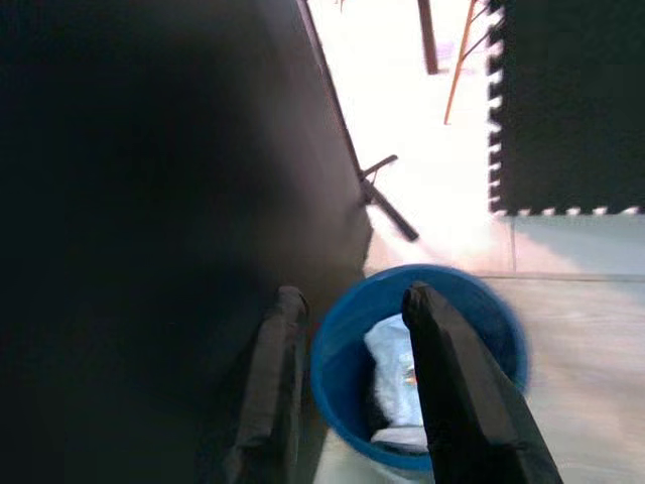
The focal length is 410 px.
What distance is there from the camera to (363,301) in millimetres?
645

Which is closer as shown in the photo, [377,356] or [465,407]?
[465,407]

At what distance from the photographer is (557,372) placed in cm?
72.0

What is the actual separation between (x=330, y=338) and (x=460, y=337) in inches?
21.77

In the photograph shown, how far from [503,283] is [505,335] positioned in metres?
0.368

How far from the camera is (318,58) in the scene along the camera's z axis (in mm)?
726

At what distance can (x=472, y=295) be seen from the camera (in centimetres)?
56.7

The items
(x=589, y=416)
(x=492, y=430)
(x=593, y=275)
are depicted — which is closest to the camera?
(x=492, y=430)

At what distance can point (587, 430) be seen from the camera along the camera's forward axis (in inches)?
25.67

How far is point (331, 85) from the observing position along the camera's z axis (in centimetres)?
79.0

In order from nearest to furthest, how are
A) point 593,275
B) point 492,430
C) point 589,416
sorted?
point 492,430
point 589,416
point 593,275

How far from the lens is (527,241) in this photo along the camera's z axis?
3.007 feet

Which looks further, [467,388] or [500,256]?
[500,256]

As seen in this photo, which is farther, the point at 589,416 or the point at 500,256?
the point at 500,256

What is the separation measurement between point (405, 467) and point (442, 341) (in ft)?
1.383

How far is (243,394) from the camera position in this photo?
0.226ft

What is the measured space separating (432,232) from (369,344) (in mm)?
430

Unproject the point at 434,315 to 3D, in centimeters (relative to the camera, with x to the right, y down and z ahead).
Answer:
(2.3, 1.5, 8.6)

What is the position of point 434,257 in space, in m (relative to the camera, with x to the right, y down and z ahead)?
(0.255, 0.036, 0.954)

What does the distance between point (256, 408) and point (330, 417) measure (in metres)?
0.455

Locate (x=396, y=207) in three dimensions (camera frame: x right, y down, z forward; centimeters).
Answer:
(19.0, -9.2, 108.8)

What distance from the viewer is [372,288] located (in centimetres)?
63.6

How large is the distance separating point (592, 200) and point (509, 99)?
30.7cm
